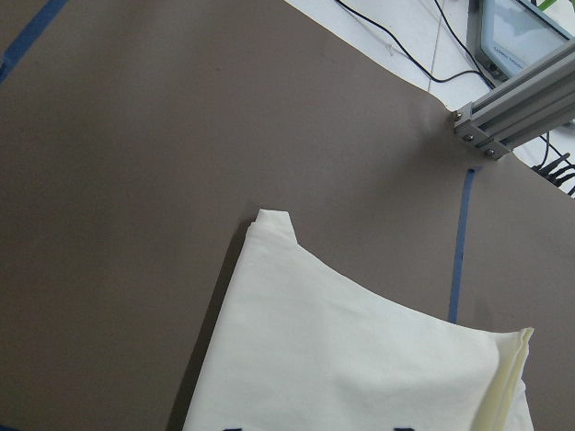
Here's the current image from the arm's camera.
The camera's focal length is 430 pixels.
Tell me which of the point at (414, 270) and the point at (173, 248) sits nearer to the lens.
the point at (173, 248)

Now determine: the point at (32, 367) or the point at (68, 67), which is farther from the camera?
the point at (68, 67)

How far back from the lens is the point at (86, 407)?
0.239 meters

